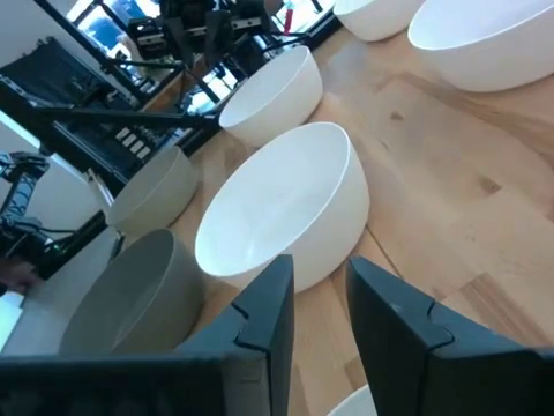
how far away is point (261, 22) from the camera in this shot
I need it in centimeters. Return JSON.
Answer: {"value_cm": 52.6}
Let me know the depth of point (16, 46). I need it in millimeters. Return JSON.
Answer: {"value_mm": 2295}
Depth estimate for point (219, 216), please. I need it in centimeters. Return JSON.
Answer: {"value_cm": 35.7}
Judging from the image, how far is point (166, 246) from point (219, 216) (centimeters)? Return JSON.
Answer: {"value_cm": 9.6}
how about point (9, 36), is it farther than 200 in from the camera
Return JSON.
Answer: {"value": false}
